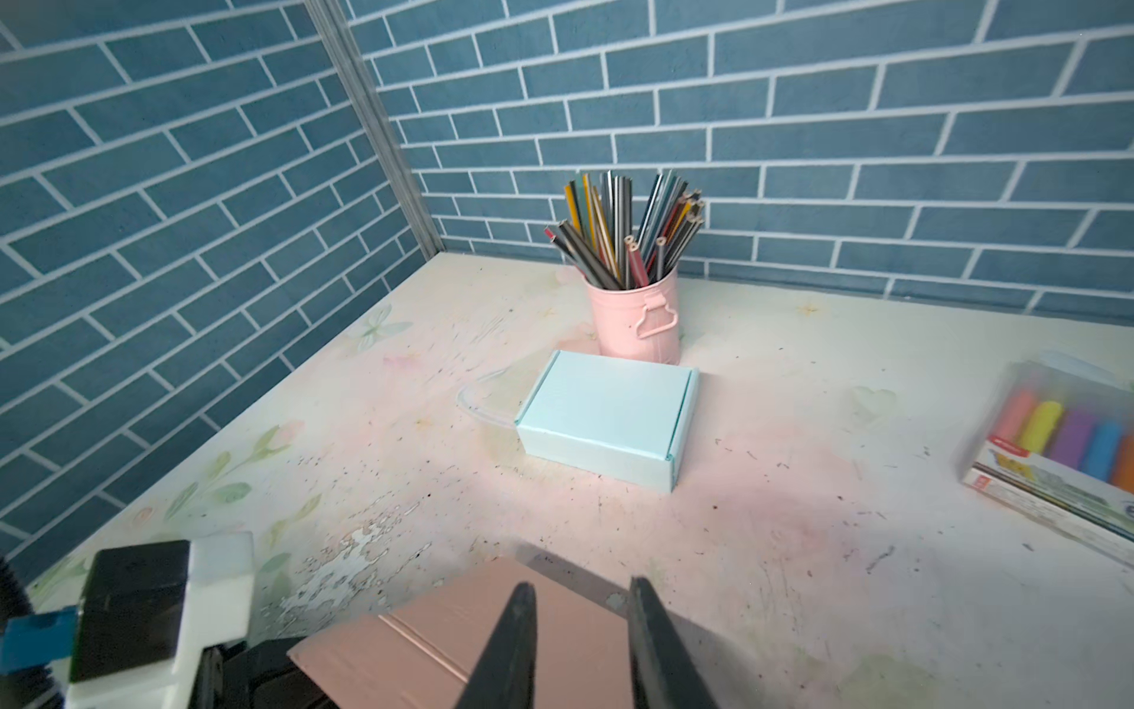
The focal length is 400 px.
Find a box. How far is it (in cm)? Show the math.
Position in the image: (604, 417)
Edge pixels: (529, 394), (687, 432)
Size in the image = √((687 - 529)² + (432 - 394)²) = 163 px
Actual size ≈ 15.6 cm
Depth = focal length × actual size / size in the image = 400 × 15.6 / 163 = 38.3 cm
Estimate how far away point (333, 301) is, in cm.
70.6
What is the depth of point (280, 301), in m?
0.63
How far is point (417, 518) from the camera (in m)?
0.38
